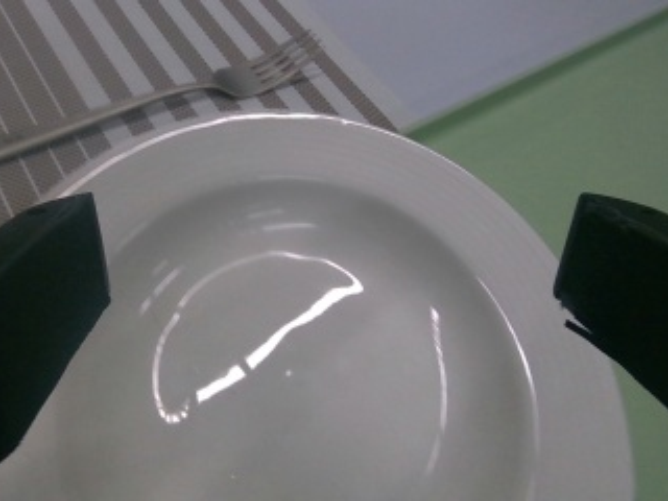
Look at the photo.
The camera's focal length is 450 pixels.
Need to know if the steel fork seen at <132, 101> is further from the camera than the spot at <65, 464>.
Yes.
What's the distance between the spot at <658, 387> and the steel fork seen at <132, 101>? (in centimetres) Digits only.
22.9
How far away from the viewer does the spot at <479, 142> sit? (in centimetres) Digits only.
24.8
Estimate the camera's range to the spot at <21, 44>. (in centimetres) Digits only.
22.3
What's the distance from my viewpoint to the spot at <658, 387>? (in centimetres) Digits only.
7.3
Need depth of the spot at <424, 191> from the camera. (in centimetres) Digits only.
19.2
